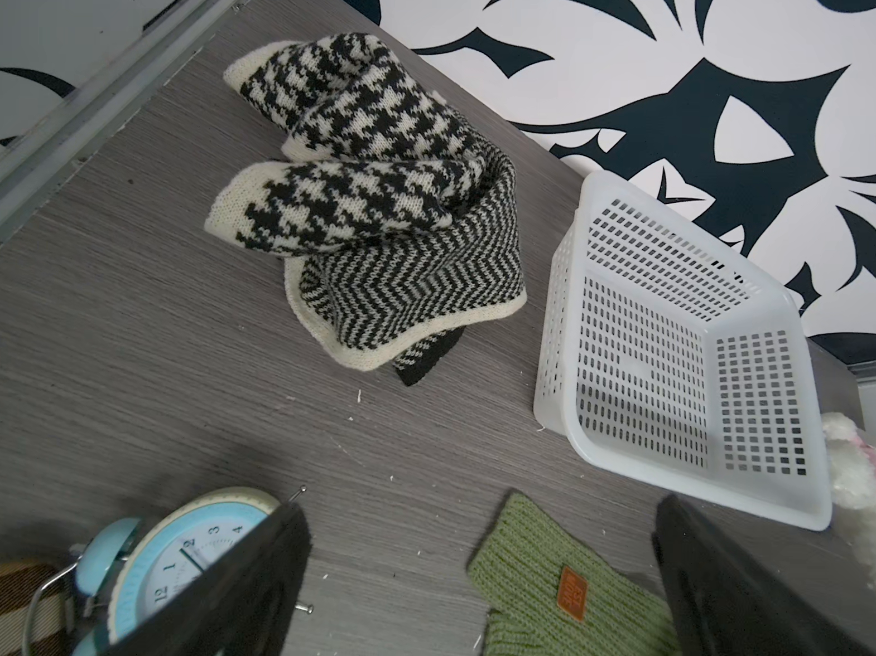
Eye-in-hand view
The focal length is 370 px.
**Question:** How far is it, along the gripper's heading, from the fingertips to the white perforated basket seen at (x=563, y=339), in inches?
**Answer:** 7.7

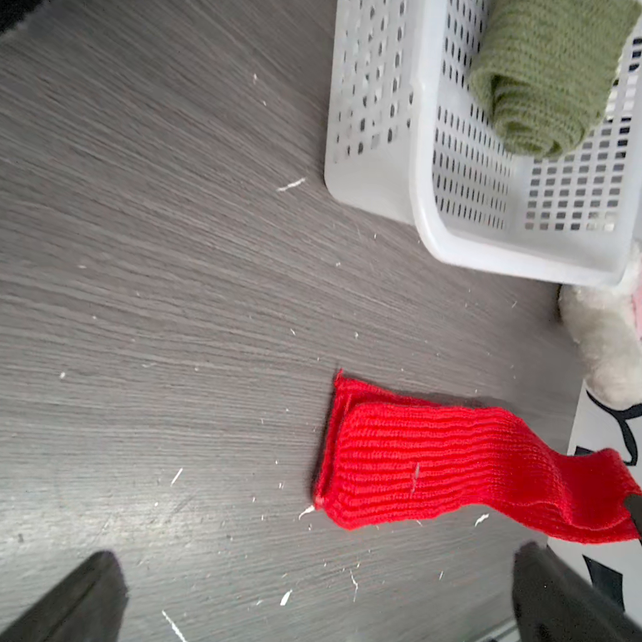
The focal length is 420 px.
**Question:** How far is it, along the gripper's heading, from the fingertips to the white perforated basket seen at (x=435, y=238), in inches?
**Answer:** 4.8

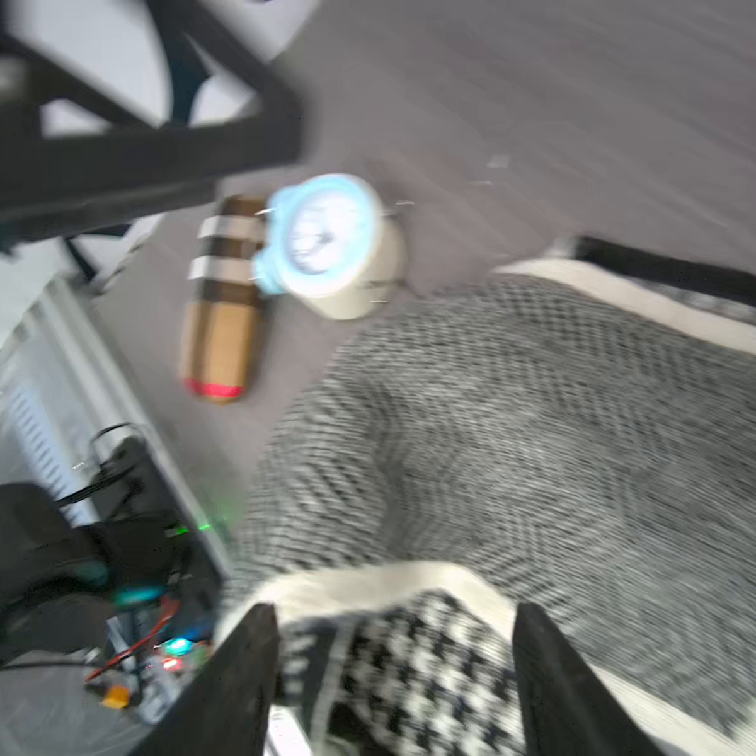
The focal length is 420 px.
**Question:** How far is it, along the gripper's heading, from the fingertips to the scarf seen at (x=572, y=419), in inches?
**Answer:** 5.9

